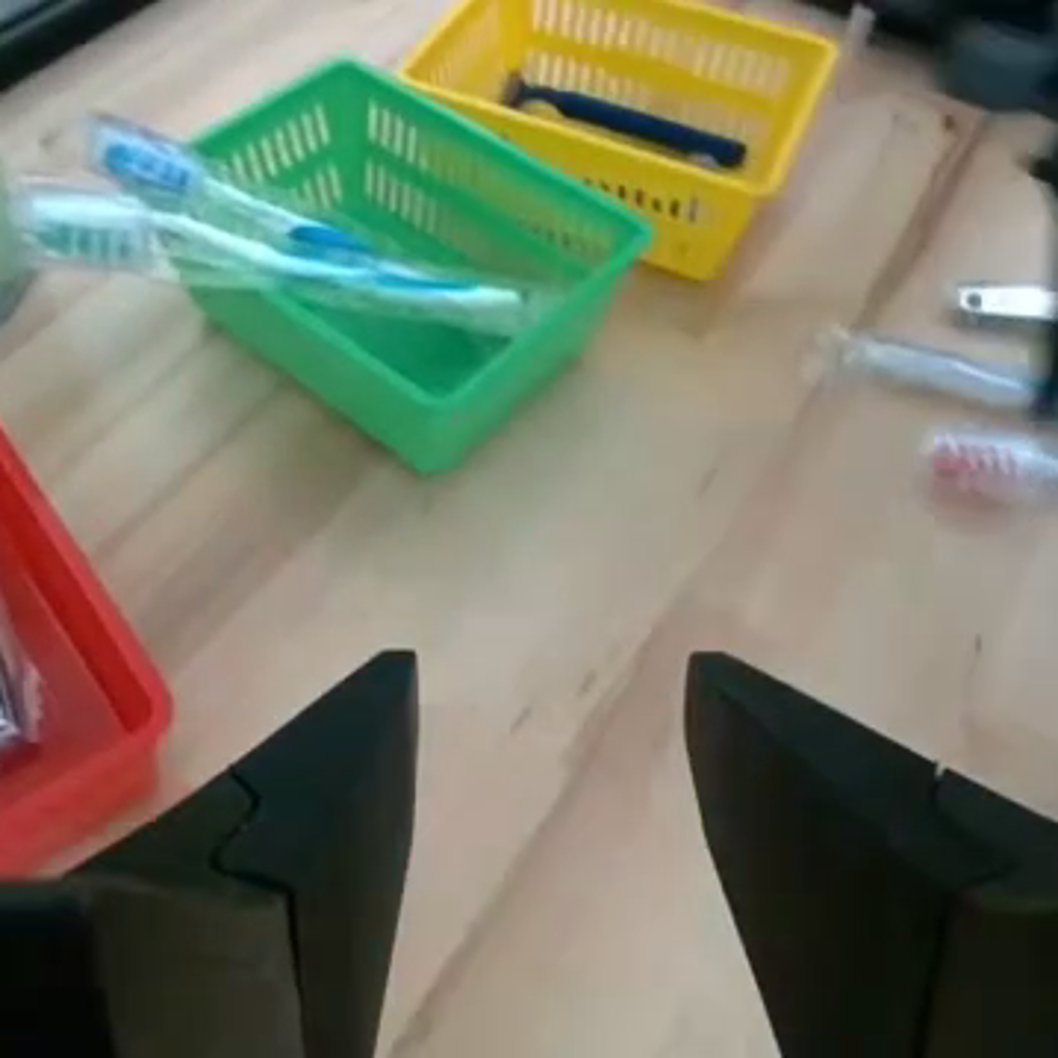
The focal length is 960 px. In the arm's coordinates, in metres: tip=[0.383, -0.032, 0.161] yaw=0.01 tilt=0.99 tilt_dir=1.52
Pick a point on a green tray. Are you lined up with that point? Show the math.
Green tray: pixel (349, 142)
Where the gripper would land, going straight down: (454, 998)
Error right in the picture: about -0.050 m
Error up in the picture: about 0.306 m
Picture right, in the arm's axes = (cos(yaw), sin(yaw)) = (cos(0.01), sin(0.01)) = (1.000, 0.010)
Picture up, in the arm's axes = (-sin(yaw), cos(yaw)) = (-0.010, 1.000)
Move = error right * picture right + error up * picture up = -0.050 * (1.000, 0.010) + 0.306 * (-0.010, 1.000) = (-0.053, 0.305) m
New position = tip + move = (0.383, -0.032) + (-0.053, 0.305) = (0.330, 0.273) m
Length of the move = sqrt((-0.053)^2 + 0.305^2) = 0.310 m
Lined up (within 0.02 m)? 0.310 >= 0.02, so no
